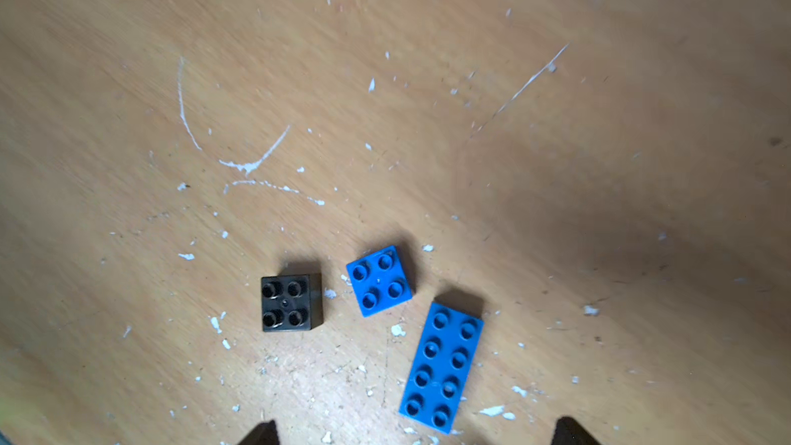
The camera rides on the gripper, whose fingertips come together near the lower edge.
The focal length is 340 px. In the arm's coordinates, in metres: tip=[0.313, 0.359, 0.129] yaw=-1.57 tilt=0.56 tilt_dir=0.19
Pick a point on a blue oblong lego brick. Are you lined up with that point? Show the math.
Blue oblong lego brick: pixel (442, 360)
Going straight down, the gripper lands at: (428, 357)
Gap right in the image ≈ 0.008 m
Gap up in the image ≈ -0.001 m
Image right, in the arm's axes = (cos(yaw), sin(yaw)) = (cos(-1.57), sin(-1.57)) = (0.001, -1.000)
Image up, in the arm's axes = (-sin(yaw), cos(yaw)) = (1.000, 0.001)
Move = gap right · image right + gap up · image up = 0.008 · (0.001, -1.000) + (-0.001) · (1.000, 0.001) = (-0.001, -0.008) m
Target = tip + move = (0.313, 0.359) + (-0.001, -0.008) = (0.312, 0.351) m
Distance to move = √((-0.001)² + (-0.008)²) = 0.008 m
Lined up (within 0.02 m)? 0.008 < 0.02, so yes
